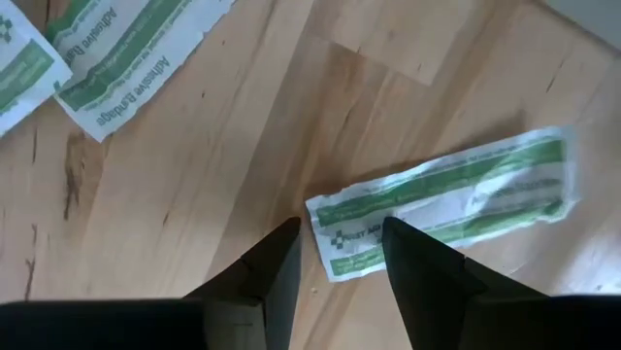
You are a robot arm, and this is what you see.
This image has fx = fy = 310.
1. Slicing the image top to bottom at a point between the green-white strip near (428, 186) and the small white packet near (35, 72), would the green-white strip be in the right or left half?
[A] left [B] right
B
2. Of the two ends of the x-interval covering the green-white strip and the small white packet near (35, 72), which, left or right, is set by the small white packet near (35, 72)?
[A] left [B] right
A
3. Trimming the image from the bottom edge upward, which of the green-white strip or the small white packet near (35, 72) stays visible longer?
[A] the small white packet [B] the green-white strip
A
